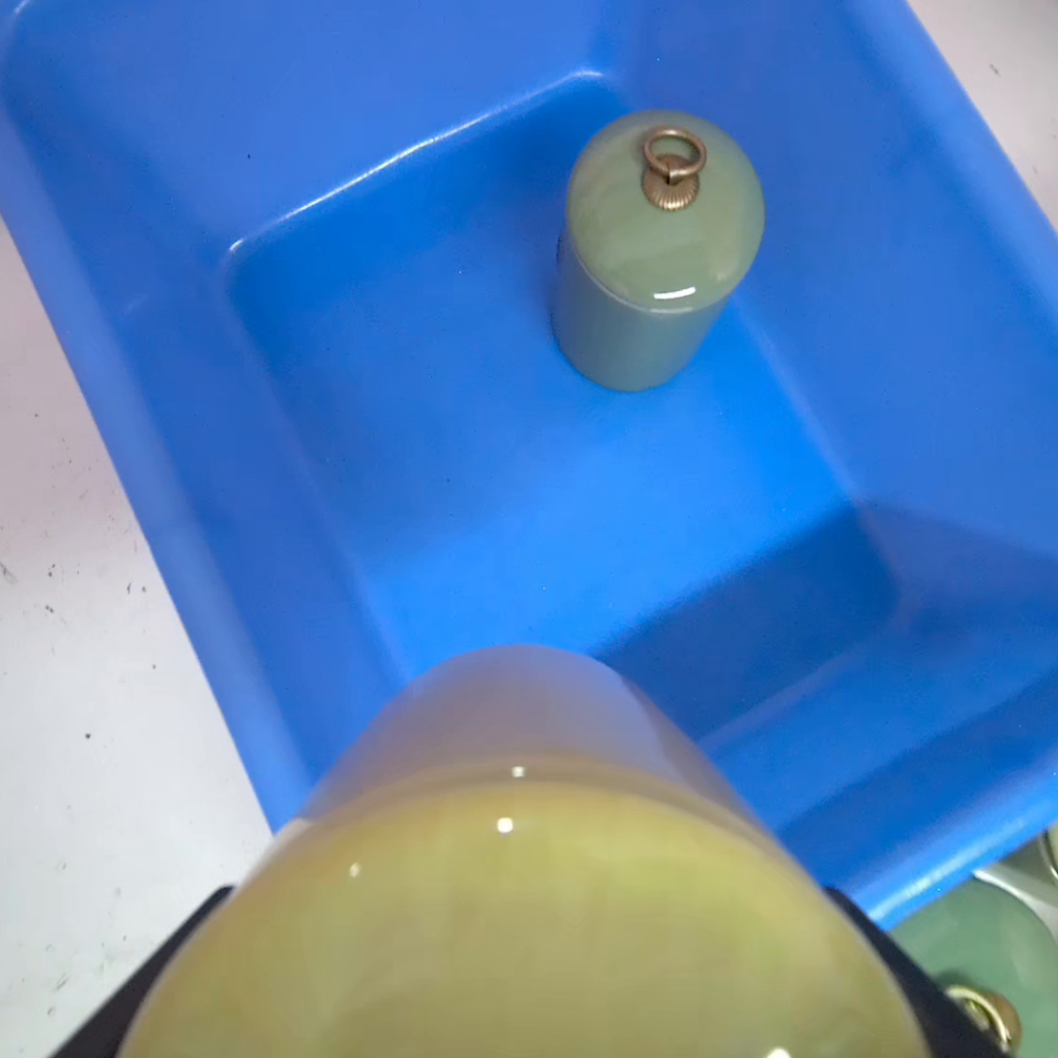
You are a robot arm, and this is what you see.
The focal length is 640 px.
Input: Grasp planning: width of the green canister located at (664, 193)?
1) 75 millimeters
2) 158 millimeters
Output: 1
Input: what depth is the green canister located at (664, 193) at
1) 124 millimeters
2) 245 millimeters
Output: 2
